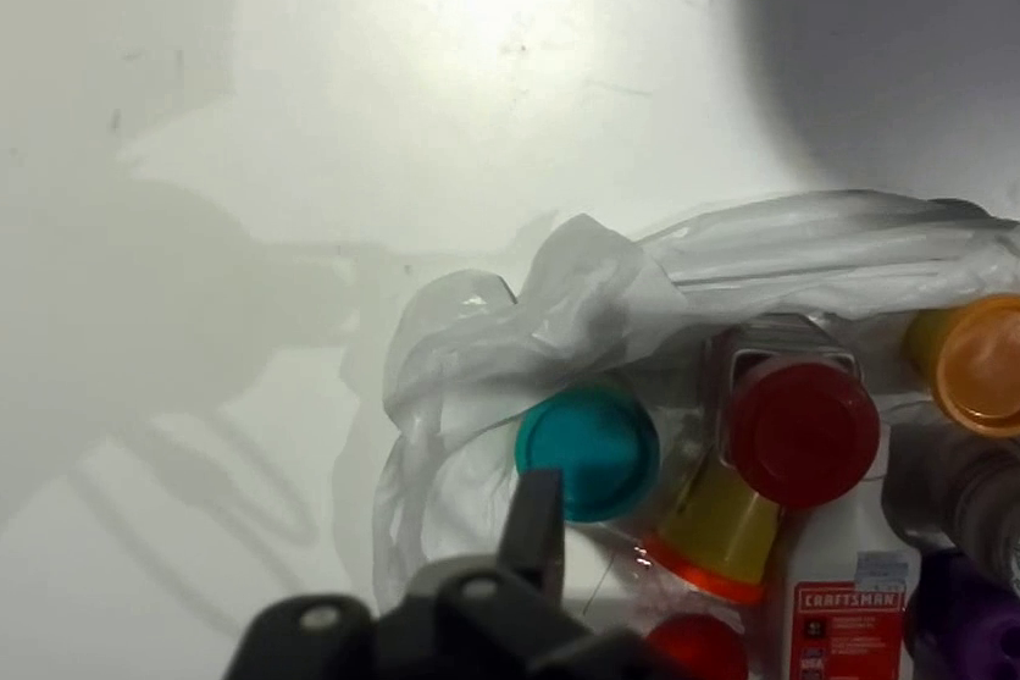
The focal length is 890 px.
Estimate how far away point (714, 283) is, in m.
0.303
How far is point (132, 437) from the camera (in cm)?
37.1
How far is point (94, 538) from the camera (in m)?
0.382
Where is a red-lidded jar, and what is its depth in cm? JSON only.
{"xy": [804, 434], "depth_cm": 28.1}
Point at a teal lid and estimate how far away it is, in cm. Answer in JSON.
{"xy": [587, 453], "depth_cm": 31.3}
